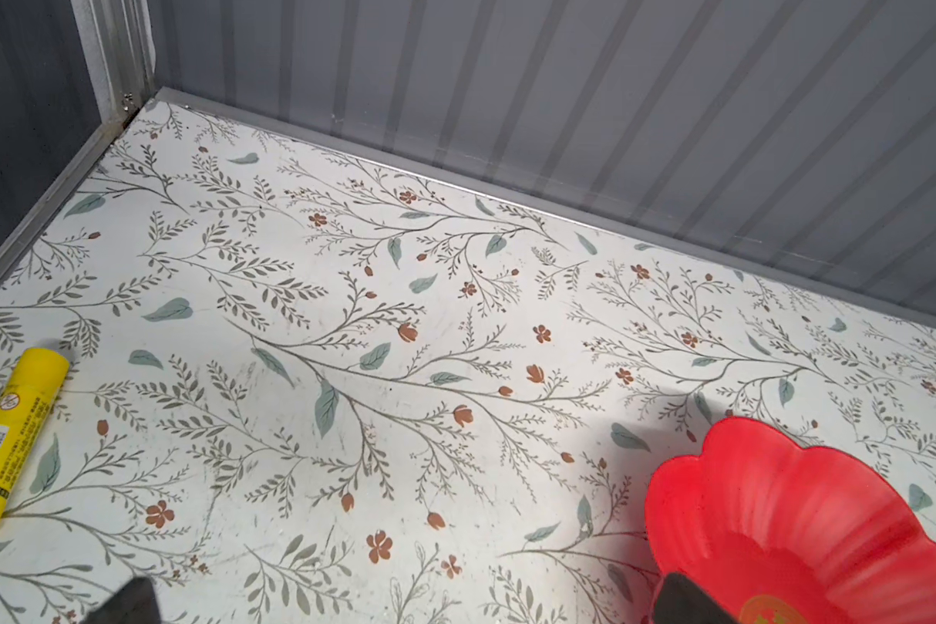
[request] What is the distance that the fingertips are from the red flower-shaped fruit bowl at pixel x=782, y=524 in meters?
[reply] 0.395 m.
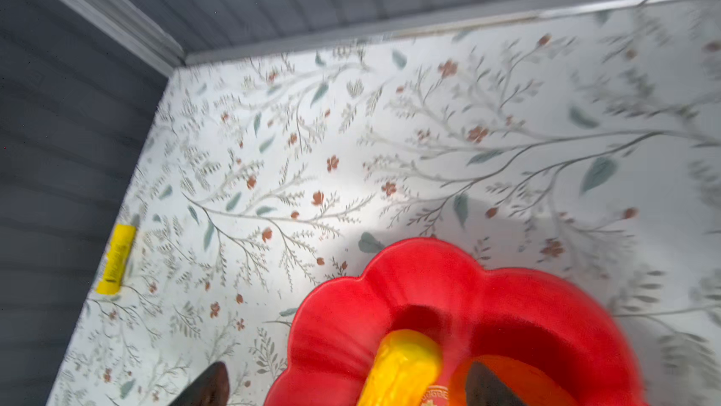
[request] What is the distance that the fingertips are from the small orange at pixel x=547, y=399 in meters?
[reply] 0.120 m.
